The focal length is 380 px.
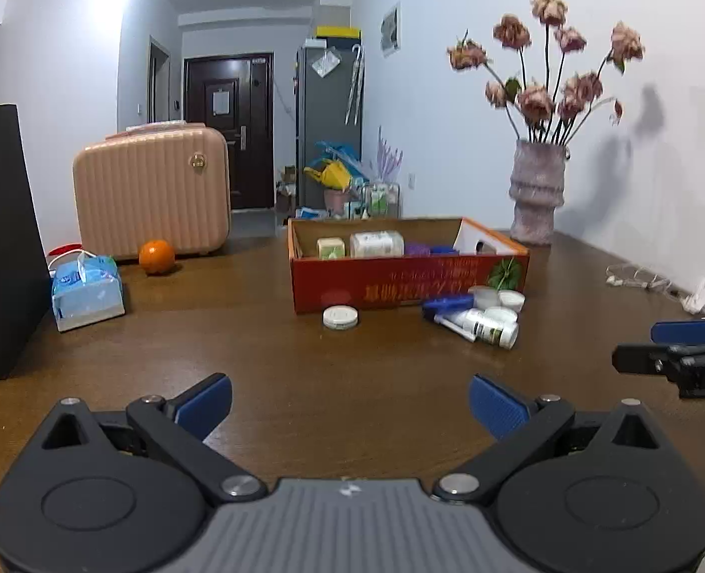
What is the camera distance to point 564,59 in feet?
2.625

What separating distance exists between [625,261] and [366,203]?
5.581 ft

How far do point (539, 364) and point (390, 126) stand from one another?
234.8cm

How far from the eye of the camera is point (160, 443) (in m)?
0.067

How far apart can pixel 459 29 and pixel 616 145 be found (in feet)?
3.408

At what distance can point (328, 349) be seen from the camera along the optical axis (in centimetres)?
38.7

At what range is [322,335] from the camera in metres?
0.413

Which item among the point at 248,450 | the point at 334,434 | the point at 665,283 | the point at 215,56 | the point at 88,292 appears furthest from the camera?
the point at 215,56

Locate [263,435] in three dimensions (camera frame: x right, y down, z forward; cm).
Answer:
(-6.9, 11.5, 26.9)

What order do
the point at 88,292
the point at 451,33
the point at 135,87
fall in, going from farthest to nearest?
the point at 135,87 → the point at 451,33 → the point at 88,292

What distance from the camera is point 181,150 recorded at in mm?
575

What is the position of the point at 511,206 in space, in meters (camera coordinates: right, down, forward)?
(0.564, -0.283, 1.226)

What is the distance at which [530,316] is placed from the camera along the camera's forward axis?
0.462m

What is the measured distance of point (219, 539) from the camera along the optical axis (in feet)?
0.140

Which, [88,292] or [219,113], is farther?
[219,113]

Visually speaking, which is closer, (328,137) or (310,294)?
(310,294)

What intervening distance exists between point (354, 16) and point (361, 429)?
150.57 inches

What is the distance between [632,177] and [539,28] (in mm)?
600

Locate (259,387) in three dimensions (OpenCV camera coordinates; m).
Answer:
(-0.084, 0.092, 0.325)

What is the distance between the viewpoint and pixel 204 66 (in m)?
3.925

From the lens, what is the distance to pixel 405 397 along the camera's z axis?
317 millimetres

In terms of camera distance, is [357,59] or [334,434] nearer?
[334,434]

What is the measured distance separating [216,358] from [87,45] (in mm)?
3032
